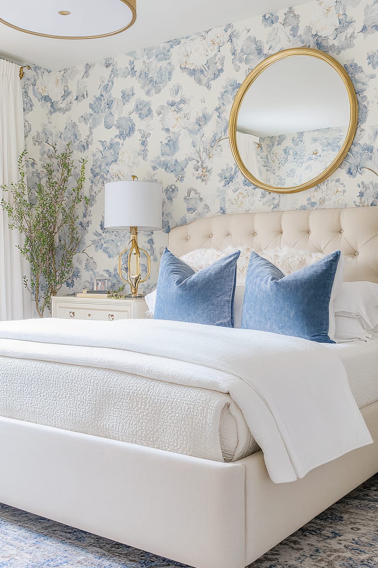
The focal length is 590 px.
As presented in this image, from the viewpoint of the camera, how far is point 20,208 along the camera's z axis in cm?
432

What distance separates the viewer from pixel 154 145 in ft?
13.7

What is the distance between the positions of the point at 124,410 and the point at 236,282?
1.38m

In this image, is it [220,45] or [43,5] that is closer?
[43,5]

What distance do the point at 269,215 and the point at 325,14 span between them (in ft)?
3.87

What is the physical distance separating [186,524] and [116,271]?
294 centimetres

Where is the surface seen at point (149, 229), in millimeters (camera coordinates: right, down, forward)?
(-271, -372, 4009)

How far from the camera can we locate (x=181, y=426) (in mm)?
1657

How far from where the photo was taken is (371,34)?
10.7ft

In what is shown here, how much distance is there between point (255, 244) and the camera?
11.6ft

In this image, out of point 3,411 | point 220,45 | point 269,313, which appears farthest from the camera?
point 220,45

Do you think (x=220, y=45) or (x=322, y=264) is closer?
(x=322, y=264)

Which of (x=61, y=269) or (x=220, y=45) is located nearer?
(x=220, y=45)

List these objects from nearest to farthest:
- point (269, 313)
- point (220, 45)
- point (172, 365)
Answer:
point (172, 365)
point (269, 313)
point (220, 45)

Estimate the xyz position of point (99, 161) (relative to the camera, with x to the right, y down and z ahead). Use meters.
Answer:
(-0.69, -0.93, 4.50)

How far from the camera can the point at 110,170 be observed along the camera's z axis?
4.42m

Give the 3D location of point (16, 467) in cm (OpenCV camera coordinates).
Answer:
(-59, 63, 201)

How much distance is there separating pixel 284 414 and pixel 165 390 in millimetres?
357

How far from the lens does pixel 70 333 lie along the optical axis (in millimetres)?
2196

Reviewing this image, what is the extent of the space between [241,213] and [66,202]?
5.40ft

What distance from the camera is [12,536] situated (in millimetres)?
1994

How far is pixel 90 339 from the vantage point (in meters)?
2.08

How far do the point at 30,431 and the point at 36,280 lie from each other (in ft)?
8.74
